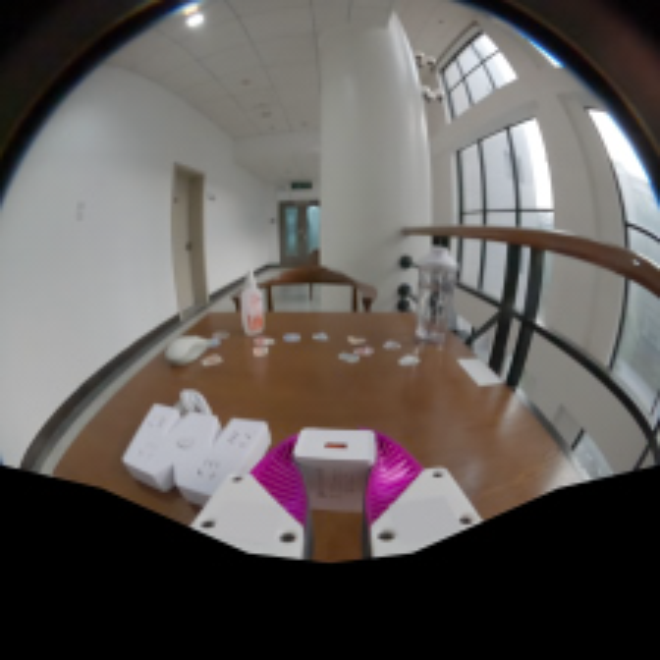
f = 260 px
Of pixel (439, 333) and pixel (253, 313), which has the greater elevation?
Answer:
Pixel (253, 313).
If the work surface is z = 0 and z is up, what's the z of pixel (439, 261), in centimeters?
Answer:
18.8 cm.
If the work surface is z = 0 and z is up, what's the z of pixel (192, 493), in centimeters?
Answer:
2.5 cm.
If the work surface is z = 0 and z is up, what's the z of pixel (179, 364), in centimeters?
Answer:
0.0 cm.
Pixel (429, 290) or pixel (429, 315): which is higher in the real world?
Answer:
Pixel (429, 290).
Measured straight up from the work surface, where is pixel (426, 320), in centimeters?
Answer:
5.5 cm.
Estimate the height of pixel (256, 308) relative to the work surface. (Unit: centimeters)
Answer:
6.8 cm.
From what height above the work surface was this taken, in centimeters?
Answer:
22.7 cm.
